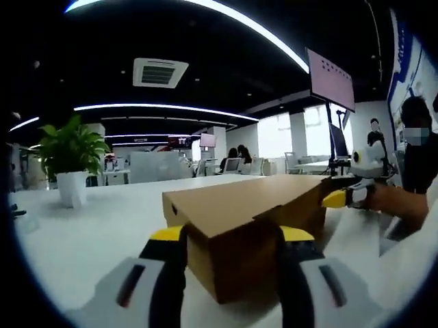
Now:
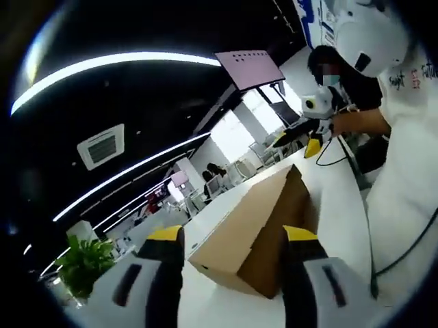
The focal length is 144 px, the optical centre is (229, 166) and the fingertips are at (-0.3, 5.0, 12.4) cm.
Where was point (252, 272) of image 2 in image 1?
[224, 256]
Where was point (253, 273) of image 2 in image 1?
[224, 257]
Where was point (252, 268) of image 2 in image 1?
[226, 250]
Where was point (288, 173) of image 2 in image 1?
[319, 183]
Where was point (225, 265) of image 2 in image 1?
[200, 221]
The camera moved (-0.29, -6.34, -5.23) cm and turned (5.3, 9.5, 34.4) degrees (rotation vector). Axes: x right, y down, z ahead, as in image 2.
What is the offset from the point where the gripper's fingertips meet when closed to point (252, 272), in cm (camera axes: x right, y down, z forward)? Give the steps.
Match in image 1: (224, 256)
Lens distortion: too large to triangulate
Depth ≈ 14.3 cm
Right of the camera ≈ 3.0 cm
Down from the camera ≈ 13.4 cm
Offset = (right, down, depth) − fingertips = (3.0, 13.4, 14.3) − (-0.3, 5.0, 12.4) = (3.3, 8.4, 1.9) cm
Would the fingertips close on that exact spot? no
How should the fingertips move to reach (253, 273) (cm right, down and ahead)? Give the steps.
Match in image 1: (224, 257)
Lens distortion: too large to triangulate
Depth ≈ 14.3 cm
Right of the camera ≈ 3.0 cm
Down from the camera ≈ 13.6 cm
Offset = (right, down, depth) − fingertips = (3.0, 13.6, 14.3) − (-0.3, 5.0, 12.4) = (3.3, 8.6, 1.9) cm
Would the fingertips close on that exact spot? no
